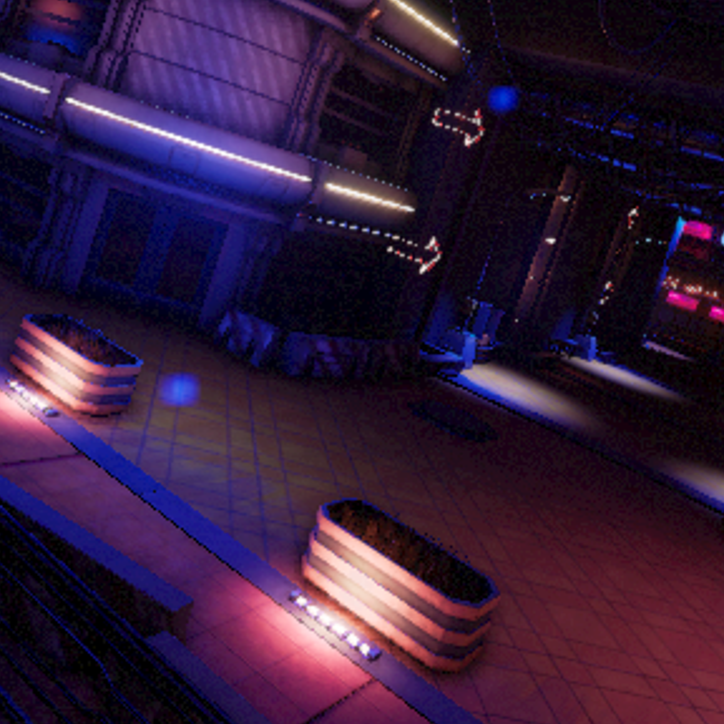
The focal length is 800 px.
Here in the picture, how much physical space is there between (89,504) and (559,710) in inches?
229

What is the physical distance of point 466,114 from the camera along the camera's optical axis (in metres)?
21.7

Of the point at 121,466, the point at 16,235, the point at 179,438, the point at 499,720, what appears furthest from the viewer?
the point at 16,235

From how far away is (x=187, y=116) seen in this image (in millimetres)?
17296

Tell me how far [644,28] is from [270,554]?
1552cm

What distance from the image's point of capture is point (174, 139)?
1631 cm

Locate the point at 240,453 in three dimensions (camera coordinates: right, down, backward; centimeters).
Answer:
(-192, 134, -1311)

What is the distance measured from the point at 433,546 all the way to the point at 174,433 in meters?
5.03

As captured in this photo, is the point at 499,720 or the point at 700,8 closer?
the point at 499,720

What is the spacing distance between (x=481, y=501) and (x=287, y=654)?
6.72 meters

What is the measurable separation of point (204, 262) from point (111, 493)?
9.18 metres

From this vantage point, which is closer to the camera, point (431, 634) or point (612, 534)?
point (431, 634)

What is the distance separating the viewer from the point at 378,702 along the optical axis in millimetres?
8529

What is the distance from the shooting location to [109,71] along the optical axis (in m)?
17.0

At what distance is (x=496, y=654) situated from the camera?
10116mm

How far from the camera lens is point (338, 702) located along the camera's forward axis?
27.3ft

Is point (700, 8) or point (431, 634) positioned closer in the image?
point (431, 634)

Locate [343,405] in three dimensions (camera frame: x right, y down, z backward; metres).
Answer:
(-0.40, 0.80, -17.38)

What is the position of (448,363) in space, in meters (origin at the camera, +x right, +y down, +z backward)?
(2.49, -0.12, -23.41)

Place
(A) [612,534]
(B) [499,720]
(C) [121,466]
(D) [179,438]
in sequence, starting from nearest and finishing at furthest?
1. (B) [499,720]
2. (C) [121,466]
3. (D) [179,438]
4. (A) [612,534]

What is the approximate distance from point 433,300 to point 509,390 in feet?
11.5

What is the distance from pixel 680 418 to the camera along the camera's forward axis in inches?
1181

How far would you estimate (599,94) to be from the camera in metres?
22.2
